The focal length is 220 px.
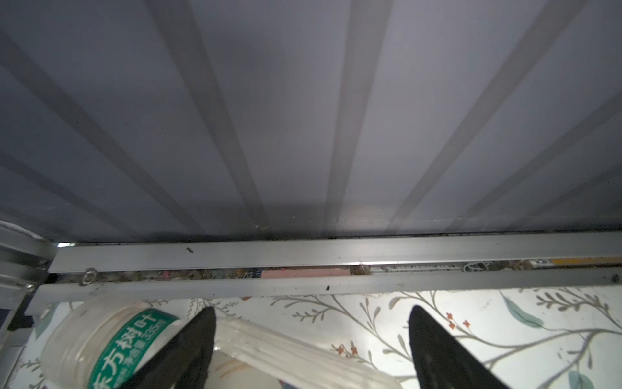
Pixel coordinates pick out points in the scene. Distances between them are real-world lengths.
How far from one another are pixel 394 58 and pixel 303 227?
0.134 m

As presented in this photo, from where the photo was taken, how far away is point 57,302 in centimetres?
15.2

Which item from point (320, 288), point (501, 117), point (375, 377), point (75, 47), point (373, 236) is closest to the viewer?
point (75, 47)

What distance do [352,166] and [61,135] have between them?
0.449ft

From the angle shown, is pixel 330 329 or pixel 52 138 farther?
pixel 330 329

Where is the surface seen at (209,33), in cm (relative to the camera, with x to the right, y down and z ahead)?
(-3.1, -4.6, 6.6)

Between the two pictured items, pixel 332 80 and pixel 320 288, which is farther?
pixel 320 288

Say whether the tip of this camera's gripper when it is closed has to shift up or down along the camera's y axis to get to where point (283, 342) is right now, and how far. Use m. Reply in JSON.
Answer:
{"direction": "down", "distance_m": 0.039}

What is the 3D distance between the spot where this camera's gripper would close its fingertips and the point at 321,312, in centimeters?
6.3

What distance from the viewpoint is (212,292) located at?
15.9cm

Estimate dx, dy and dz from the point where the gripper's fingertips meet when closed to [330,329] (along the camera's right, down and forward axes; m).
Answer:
(0.014, 0.034, 0.052)

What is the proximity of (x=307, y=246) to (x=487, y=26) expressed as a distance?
0.165 meters

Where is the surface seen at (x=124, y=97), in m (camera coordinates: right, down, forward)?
(-0.071, -0.034, 0.082)

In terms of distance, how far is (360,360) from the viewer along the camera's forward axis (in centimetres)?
13.8

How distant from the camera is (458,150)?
11.3 centimetres

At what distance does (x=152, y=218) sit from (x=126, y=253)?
57 mm

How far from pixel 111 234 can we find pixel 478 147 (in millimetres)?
272

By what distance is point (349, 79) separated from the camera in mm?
80

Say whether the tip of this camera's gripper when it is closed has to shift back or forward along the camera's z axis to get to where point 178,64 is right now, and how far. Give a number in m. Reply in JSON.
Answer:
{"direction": "back", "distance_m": 0.021}

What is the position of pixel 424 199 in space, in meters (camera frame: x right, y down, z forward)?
(0.080, 0.003, 0.154)

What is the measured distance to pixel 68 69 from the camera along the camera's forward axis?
0.073 meters

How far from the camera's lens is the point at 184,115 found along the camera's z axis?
9.0 cm

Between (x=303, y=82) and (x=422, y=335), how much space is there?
99 millimetres

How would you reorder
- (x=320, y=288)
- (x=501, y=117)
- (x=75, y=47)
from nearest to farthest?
1. (x=75, y=47)
2. (x=501, y=117)
3. (x=320, y=288)

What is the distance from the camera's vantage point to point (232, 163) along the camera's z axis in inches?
4.59

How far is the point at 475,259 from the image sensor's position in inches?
7.31
